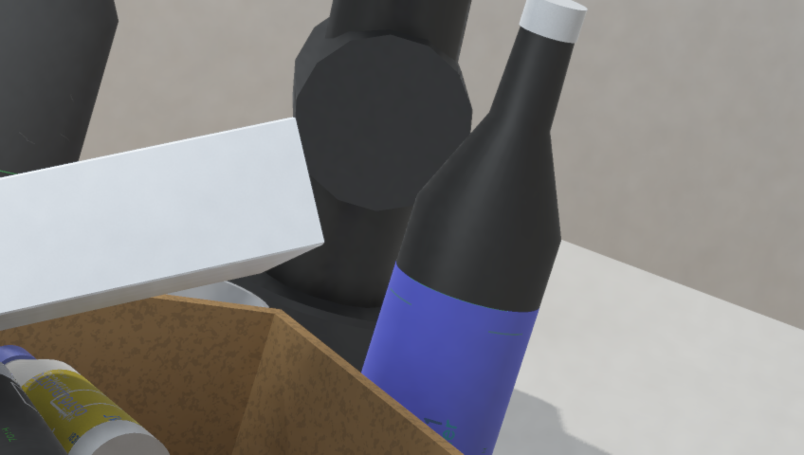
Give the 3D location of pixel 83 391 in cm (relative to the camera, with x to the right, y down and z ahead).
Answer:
(-13.8, 7.1, 141.7)

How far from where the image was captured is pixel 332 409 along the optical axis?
154.8 centimetres

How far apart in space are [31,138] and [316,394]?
183mm

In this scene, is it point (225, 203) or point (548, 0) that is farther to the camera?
point (548, 0)

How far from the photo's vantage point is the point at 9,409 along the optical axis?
1359 millimetres

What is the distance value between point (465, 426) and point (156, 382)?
0.525ft

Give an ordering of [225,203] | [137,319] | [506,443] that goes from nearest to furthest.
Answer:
[225,203], [137,319], [506,443]

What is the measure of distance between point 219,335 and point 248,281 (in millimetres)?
397

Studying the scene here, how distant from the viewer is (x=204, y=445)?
1.608m

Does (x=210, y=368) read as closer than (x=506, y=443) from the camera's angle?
Yes

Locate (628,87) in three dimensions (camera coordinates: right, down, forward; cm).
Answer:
(31.7, -19.6, 458.9)

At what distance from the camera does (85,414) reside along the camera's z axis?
4.580 ft

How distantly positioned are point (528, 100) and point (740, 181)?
3141 millimetres

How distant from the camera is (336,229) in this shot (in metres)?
1.985

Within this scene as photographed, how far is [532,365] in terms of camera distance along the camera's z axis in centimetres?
213.4

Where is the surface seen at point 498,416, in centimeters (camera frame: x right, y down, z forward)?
(4.8, 9.5, 164.6)

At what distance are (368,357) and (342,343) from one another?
322 mm

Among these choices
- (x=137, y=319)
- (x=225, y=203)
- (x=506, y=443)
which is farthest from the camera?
(x=506, y=443)

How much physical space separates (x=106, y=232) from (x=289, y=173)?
81mm

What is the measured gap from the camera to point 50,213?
4.353 feet

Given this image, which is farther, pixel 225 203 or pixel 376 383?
pixel 376 383

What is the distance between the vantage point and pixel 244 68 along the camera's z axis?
432.5cm

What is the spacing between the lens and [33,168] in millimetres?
1572
